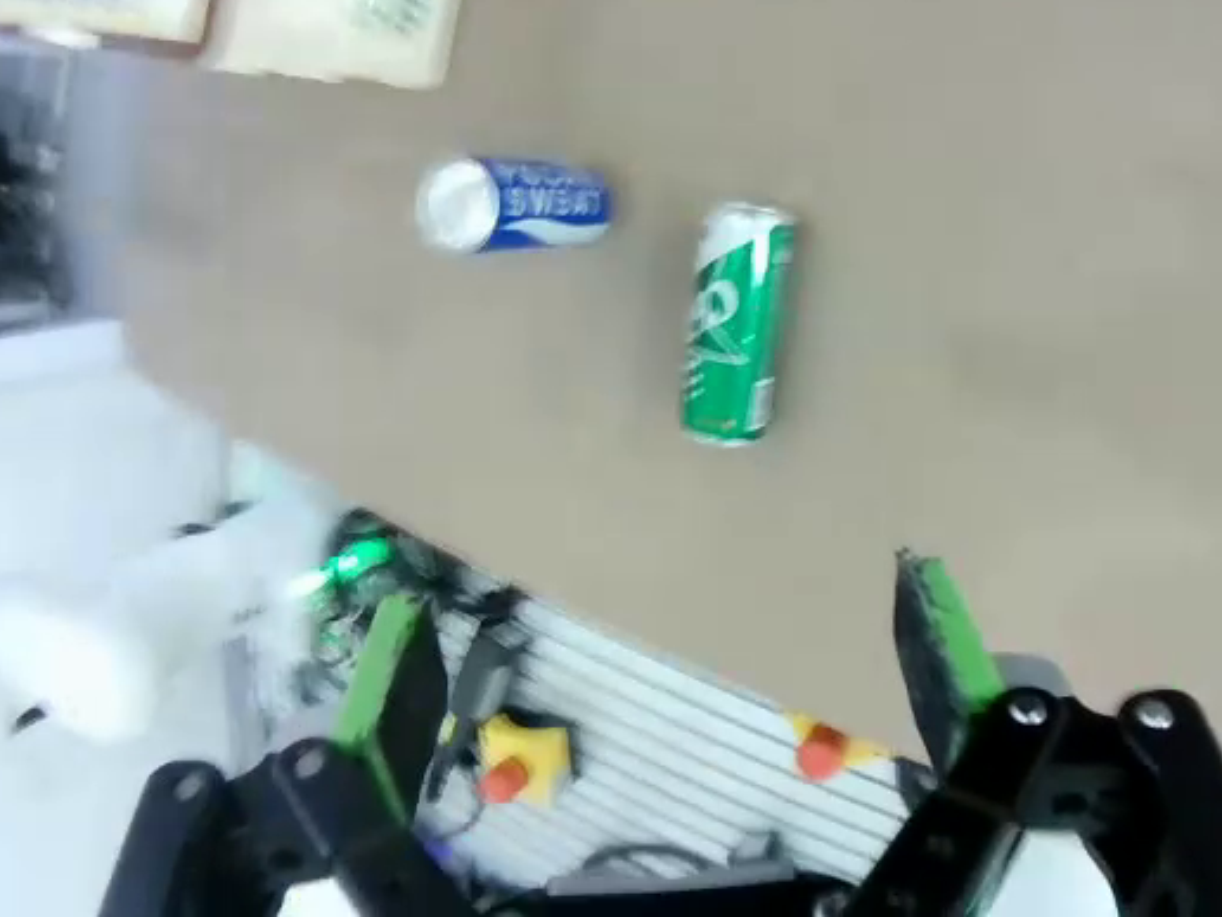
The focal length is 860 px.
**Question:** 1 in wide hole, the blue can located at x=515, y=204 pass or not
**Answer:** No

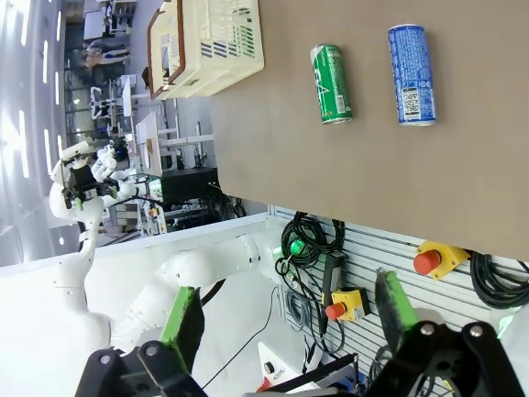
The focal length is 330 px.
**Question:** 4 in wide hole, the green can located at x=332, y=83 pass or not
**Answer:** Yes

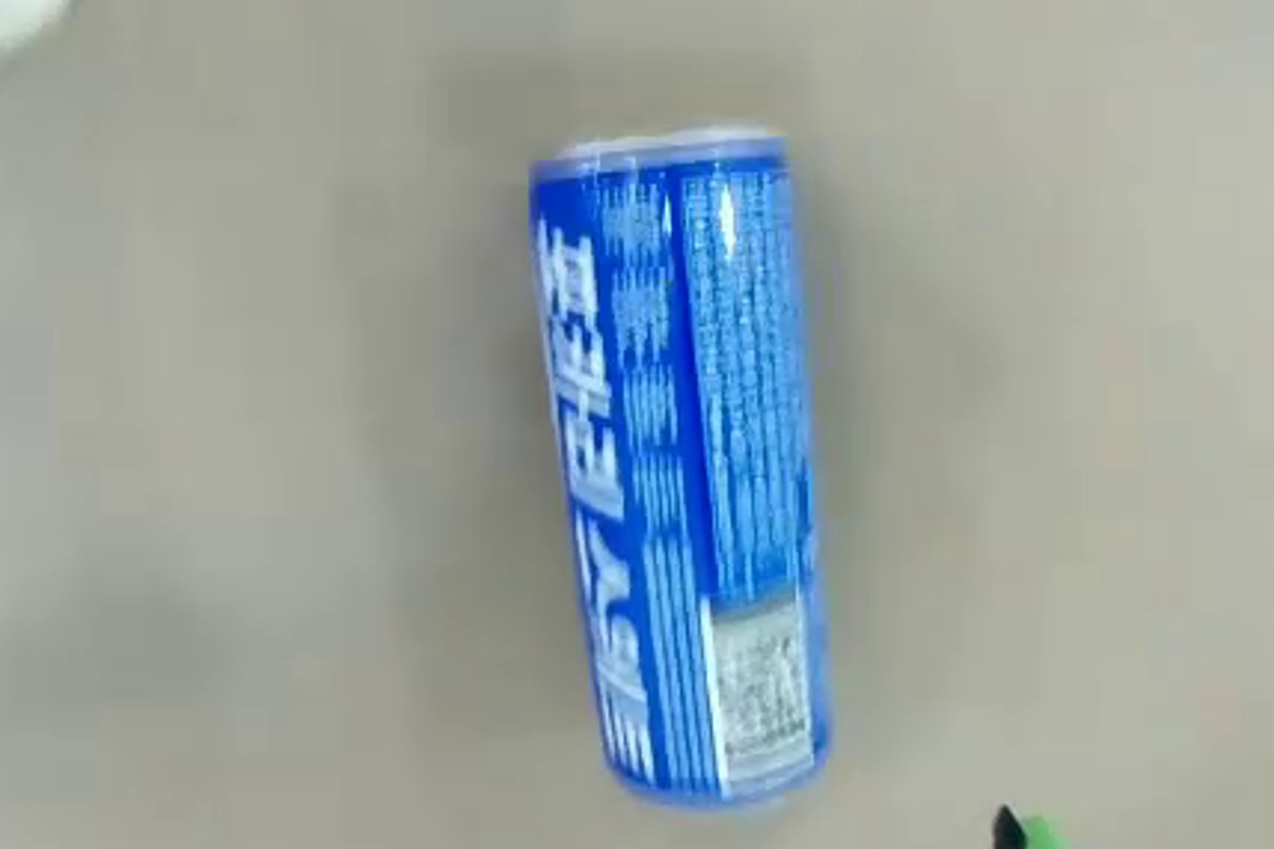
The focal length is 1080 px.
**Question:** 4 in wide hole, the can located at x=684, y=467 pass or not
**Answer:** Yes

